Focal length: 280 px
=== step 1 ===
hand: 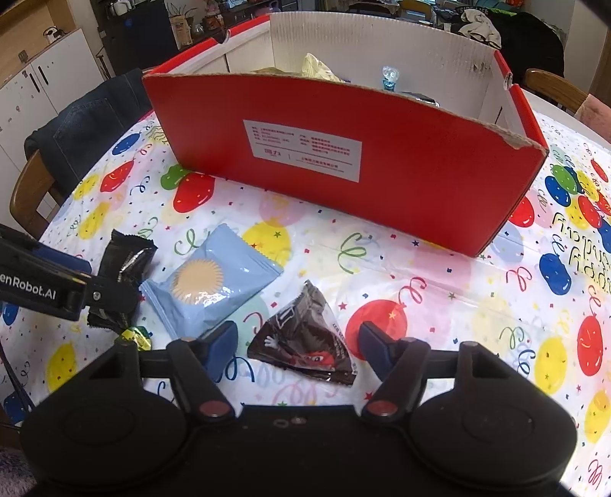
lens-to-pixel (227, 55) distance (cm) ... 24
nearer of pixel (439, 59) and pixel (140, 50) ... pixel (439, 59)
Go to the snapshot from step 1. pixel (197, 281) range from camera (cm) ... 18
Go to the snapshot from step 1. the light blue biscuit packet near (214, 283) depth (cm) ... 18
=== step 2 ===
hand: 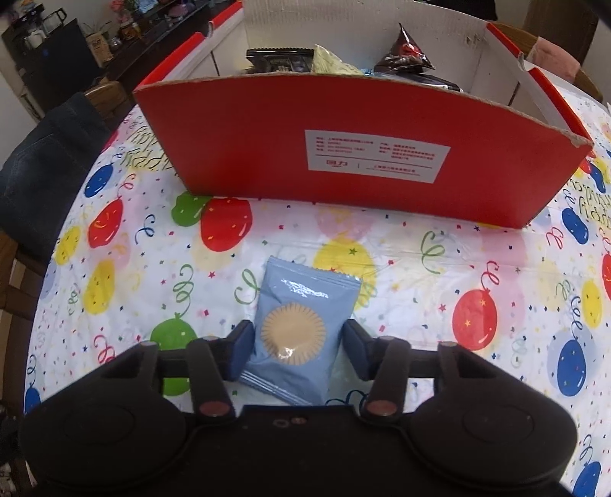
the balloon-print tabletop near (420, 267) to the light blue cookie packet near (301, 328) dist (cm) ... 9
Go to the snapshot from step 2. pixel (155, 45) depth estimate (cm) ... 199
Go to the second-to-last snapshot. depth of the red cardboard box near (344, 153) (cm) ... 16
